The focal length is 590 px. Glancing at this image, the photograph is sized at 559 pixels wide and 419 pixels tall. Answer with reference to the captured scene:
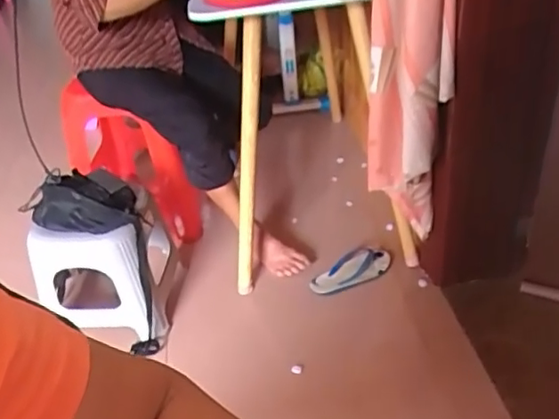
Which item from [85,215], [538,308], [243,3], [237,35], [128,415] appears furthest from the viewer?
[237,35]

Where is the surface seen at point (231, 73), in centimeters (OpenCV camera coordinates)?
(-12.4, -35.3, 152.9)

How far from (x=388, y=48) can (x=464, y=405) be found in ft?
2.535

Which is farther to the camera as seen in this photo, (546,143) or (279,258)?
(279,258)

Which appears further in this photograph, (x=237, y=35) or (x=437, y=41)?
(x=237, y=35)

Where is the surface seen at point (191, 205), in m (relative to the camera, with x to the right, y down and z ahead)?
(-0.248, -0.012, 1.658)

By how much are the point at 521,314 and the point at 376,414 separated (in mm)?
462

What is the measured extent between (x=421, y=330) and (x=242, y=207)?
552mm

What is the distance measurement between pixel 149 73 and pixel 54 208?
41.1 cm

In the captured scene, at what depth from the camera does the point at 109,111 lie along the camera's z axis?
152.4 centimetres

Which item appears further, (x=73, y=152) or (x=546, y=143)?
(x=73, y=152)

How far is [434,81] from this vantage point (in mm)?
1147

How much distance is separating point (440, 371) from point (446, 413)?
95mm

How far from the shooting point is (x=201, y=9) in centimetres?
124.1

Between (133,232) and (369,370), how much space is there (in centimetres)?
64.9

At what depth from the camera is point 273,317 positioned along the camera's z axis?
155.6 centimetres

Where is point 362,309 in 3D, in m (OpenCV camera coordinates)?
(0.215, 0.258, 1.515)

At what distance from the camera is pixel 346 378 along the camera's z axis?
141.6cm

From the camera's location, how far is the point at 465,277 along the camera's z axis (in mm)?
1608

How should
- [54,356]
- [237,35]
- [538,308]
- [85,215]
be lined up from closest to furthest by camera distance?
[54,356]
[85,215]
[538,308]
[237,35]

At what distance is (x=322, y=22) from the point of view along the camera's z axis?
2226mm

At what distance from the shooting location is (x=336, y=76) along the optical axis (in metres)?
2.674

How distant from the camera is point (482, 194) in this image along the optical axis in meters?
1.456
